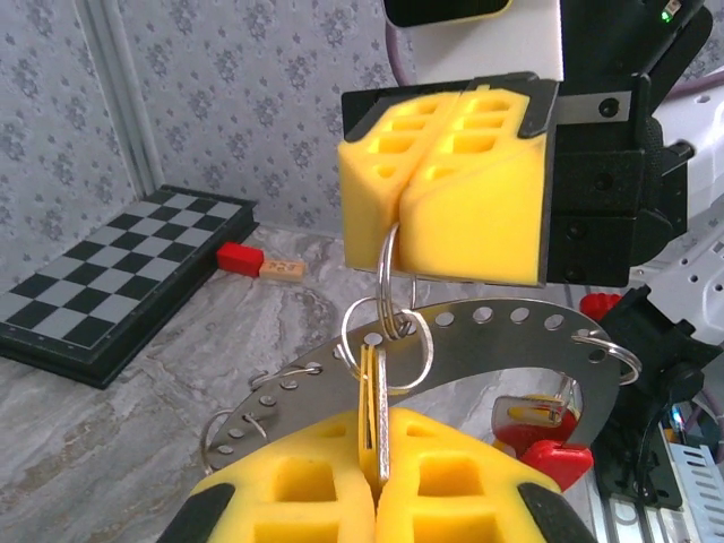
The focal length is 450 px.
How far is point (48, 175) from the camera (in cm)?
64.1
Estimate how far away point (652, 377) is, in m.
0.383
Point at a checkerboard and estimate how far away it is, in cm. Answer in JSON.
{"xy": [69, 319], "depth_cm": 49.9}
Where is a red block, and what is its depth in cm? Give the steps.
Location: (238, 259)
Endpoints: (216, 253), (261, 264)
Apparent span = sqrt((261 - 216)^2 + (264 - 253)^2) = 46 px
Real span ≈ 6.8 cm
Depth = focal length * real span / apparent span = 450 * 6.8 / 46 = 66.5 cm
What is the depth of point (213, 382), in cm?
49.0
